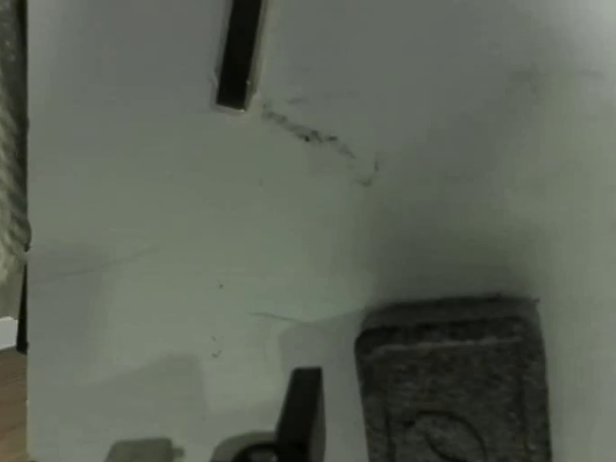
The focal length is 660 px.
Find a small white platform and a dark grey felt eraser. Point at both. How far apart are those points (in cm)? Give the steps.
Small white platform: at (174, 260), depth ≈ 21.1 cm
Dark grey felt eraser: at (455, 403), depth ≈ 17.7 cm
Offset across the image ≈ 9.6 cm
Depth offset = 21.1 − 17.7 = 3.4 cm
Total distance = √(offset across the image² + depth offset²) = √(9.6² + 3.4²) = 10.2 cm
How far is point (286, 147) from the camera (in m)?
0.199
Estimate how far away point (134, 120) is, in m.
0.206
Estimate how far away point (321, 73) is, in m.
0.193
